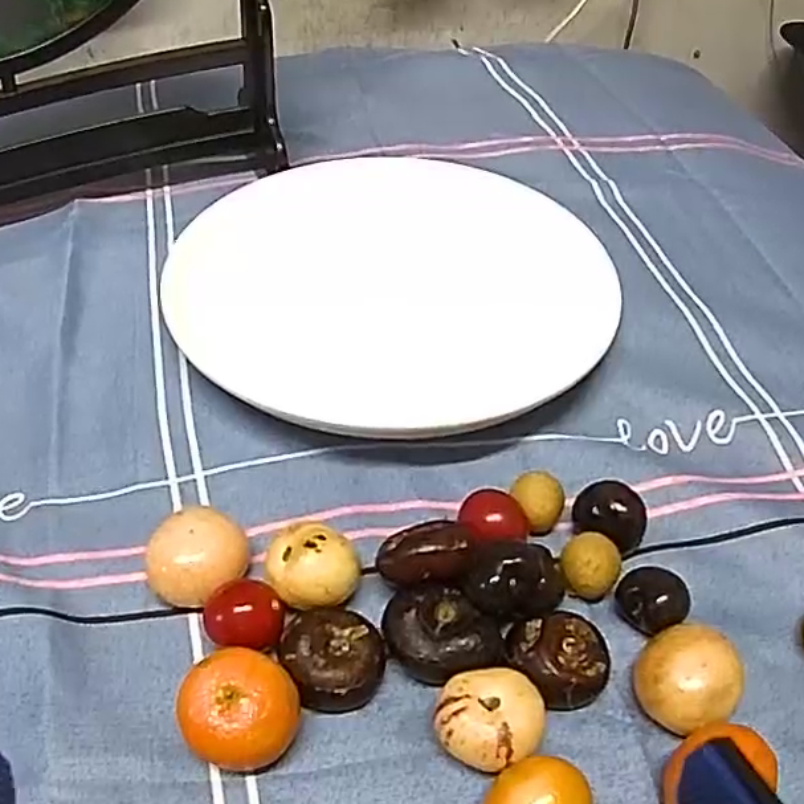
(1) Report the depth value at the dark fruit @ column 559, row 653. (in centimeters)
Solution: Around 31.0 cm
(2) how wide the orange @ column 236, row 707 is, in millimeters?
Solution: Around 46 mm
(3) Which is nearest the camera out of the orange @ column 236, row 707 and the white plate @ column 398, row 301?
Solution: The orange
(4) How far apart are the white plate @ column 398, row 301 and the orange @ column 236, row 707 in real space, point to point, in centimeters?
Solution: Around 27.2 cm
